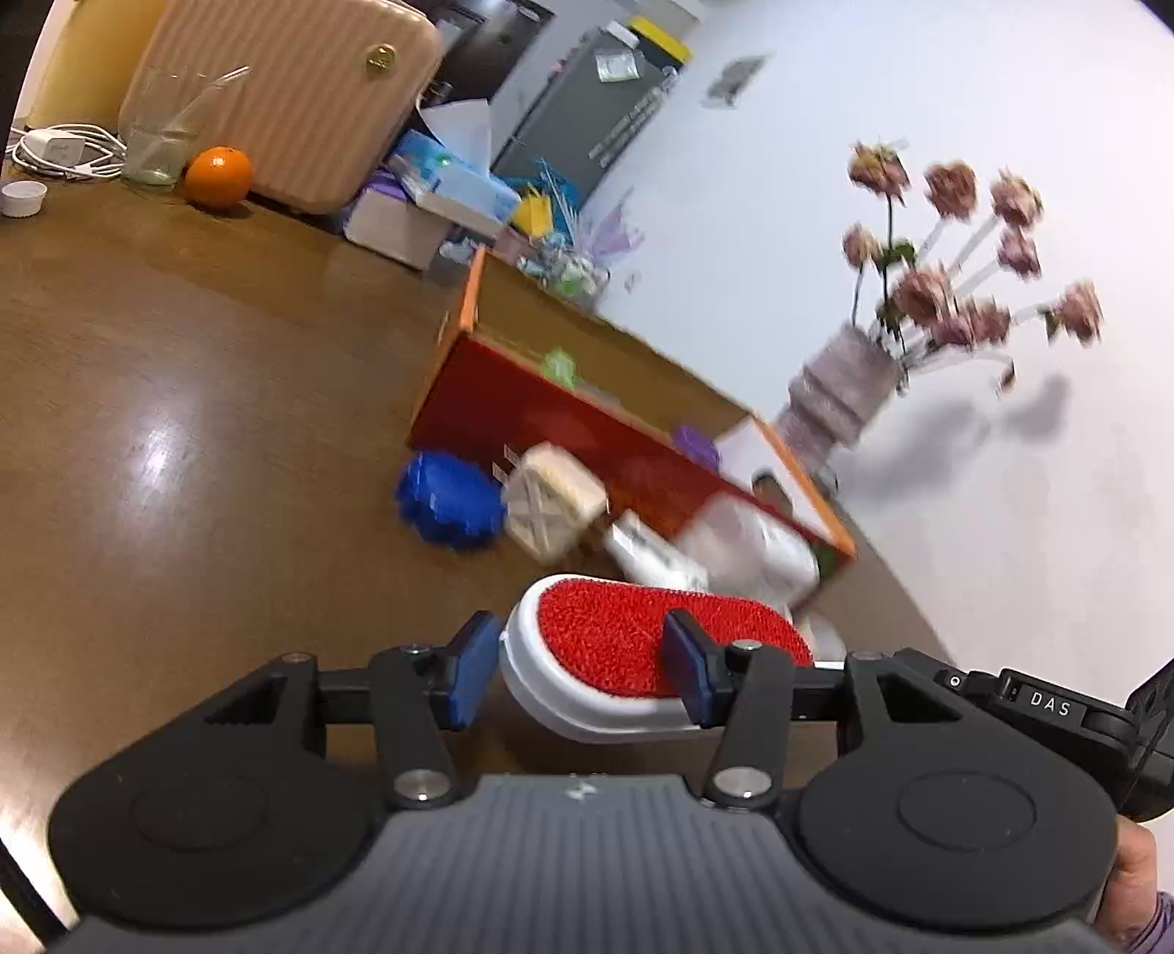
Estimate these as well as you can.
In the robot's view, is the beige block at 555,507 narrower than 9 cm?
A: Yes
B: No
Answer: A
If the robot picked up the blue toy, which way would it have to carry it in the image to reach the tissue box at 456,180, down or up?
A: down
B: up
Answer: B
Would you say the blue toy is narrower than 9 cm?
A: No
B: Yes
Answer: B
